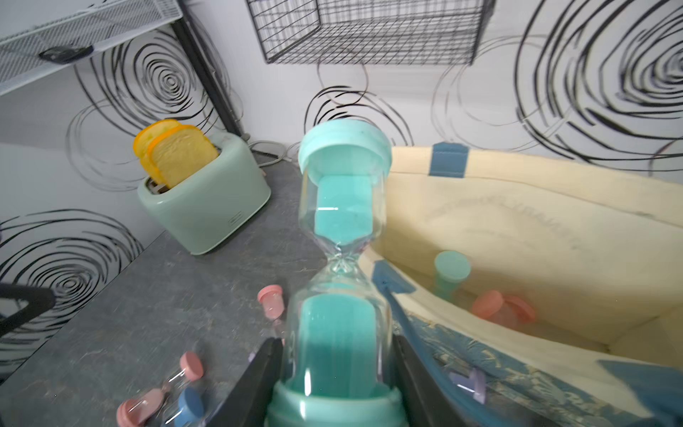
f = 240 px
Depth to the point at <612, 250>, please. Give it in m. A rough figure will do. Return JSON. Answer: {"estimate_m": 0.23}
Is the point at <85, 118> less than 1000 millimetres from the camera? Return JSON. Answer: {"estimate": true}
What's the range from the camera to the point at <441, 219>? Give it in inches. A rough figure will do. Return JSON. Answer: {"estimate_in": 13}
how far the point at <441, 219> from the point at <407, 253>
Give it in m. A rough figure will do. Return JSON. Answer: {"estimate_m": 0.10}
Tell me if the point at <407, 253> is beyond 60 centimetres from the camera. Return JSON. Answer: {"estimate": false}
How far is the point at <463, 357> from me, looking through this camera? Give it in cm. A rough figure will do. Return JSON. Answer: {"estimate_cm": 29}
